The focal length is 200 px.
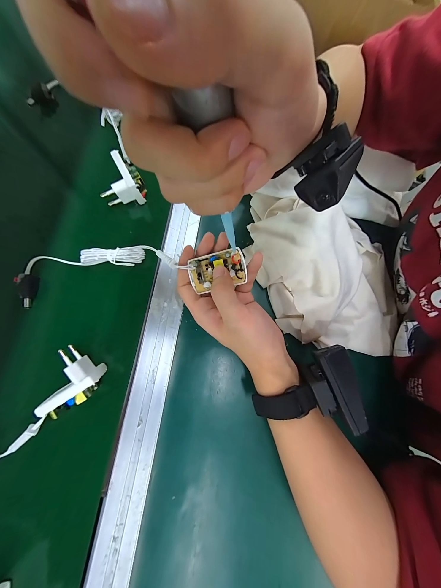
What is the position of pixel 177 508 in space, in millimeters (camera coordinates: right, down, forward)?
(-45, 225, 205)

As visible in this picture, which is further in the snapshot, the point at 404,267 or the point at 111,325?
the point at 111,325

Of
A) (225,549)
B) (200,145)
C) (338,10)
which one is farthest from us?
(338,10)

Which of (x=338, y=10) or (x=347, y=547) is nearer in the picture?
(x=347, y=547)

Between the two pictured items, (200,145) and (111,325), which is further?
(111,325)

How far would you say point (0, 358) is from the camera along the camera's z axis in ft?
0.795

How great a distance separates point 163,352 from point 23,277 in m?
0.189

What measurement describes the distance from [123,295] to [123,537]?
267mm

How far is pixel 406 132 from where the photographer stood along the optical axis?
198 mm

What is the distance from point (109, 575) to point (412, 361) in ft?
1.280

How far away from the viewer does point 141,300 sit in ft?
0.970

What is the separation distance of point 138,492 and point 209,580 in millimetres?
111

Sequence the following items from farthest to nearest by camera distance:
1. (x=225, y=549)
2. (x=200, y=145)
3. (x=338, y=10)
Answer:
(x=338, y=10), (x=225, y=549), (x=200, y=145)

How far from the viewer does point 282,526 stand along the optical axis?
0.709 feet

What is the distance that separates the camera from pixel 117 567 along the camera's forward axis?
0.637 feet

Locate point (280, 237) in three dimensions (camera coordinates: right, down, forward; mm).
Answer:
(69, -64, 222)

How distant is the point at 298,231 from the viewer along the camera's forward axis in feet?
0.707

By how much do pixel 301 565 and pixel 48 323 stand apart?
41.0 centimetres

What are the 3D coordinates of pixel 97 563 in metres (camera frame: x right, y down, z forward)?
(-0.118, 0.259, 0.187)

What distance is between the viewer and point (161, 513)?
0.201m

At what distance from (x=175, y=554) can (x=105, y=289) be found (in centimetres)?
30.9

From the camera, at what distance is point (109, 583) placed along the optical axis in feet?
0.637

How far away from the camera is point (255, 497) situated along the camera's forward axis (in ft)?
0.711
